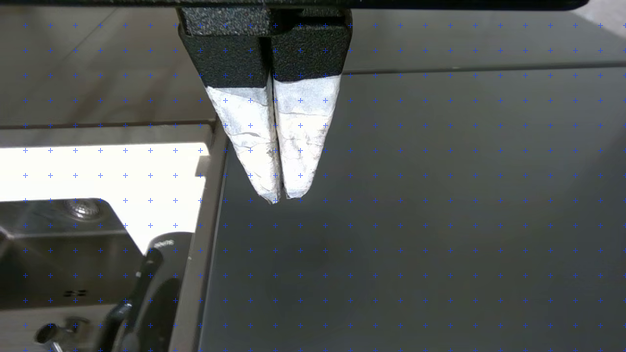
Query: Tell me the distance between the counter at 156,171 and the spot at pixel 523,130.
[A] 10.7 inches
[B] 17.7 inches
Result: B
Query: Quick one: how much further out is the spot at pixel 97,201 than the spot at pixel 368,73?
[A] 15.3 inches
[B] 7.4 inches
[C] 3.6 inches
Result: A
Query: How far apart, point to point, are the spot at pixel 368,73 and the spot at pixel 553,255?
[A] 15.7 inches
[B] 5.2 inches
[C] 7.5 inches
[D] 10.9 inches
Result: D
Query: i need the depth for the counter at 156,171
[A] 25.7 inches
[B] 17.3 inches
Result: B
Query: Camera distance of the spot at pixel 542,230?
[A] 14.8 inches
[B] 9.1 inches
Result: B
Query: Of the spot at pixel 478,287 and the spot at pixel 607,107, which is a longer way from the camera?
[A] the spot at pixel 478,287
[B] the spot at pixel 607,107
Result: B
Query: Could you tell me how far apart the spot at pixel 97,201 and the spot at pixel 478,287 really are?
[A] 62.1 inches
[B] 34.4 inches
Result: B
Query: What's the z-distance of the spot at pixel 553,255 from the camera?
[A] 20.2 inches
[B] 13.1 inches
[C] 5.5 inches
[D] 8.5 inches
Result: D
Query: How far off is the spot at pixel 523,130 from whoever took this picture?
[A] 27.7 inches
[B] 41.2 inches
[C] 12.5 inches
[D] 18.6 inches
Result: C
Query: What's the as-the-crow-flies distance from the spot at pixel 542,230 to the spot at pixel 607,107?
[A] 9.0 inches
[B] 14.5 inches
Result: A
